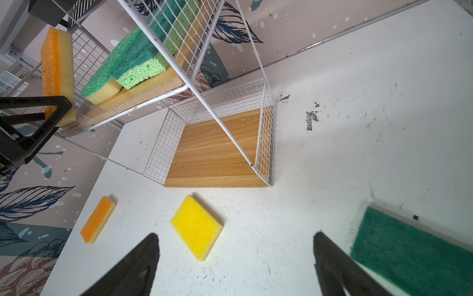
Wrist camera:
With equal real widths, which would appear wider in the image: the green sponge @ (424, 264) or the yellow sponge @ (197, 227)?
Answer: the green sponge
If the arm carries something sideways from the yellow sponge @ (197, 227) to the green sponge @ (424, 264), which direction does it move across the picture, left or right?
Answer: right
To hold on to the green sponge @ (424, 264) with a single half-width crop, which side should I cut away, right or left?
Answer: left
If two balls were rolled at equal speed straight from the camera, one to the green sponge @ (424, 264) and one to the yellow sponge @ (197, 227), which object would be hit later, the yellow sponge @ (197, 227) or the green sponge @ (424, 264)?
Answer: the yellow sponge
